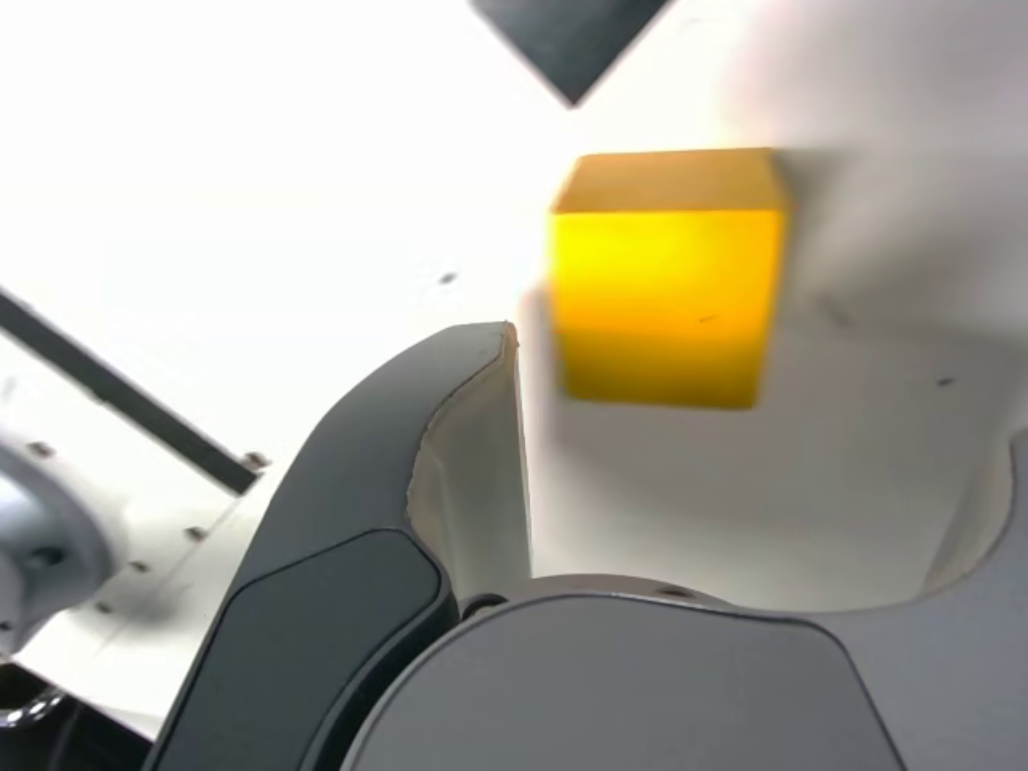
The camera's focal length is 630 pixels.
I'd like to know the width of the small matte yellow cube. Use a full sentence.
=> The small matte yellow cube measures 38 mm across.
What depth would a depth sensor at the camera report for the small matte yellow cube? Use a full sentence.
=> The small matte yellow cube sits 106 mm from the camera.
